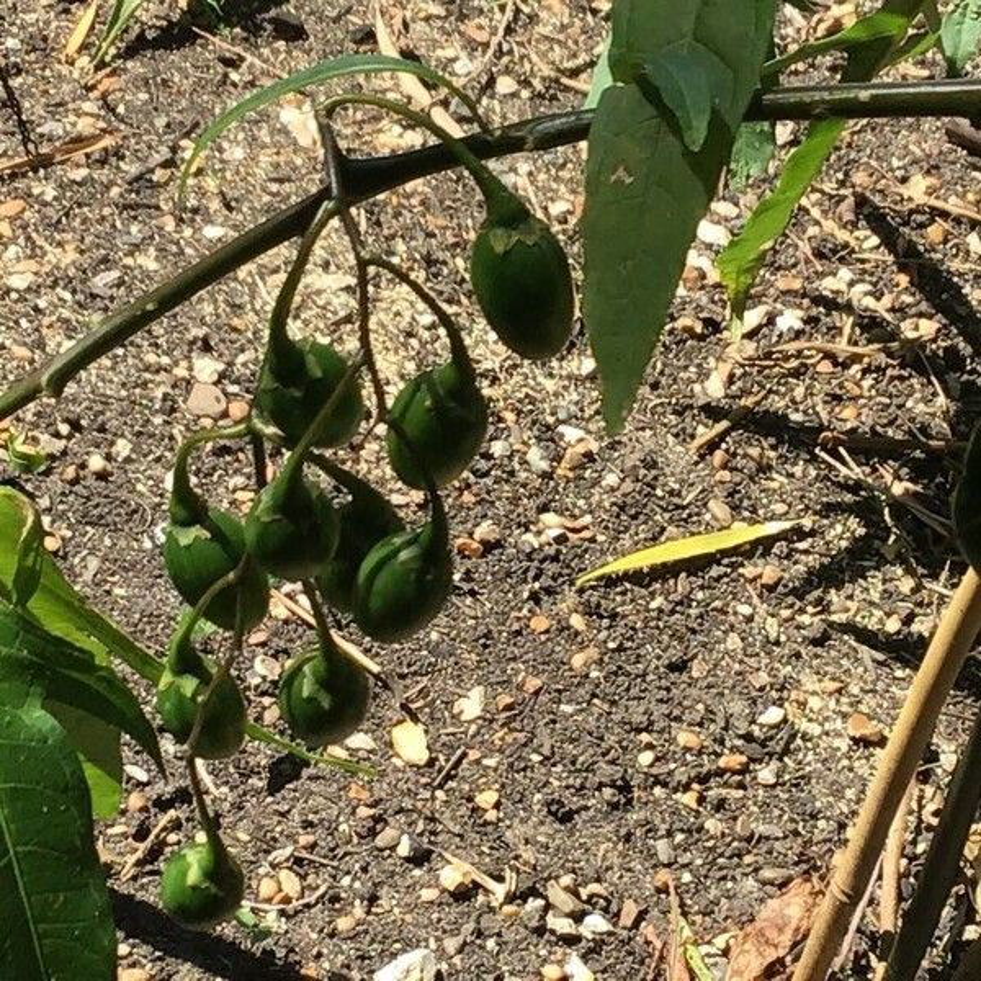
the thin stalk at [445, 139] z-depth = 0.37m
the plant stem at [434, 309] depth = 0.41m
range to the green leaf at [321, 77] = 0.39m
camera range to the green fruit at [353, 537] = 0.44m
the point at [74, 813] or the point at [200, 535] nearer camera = the point at [74, 813]
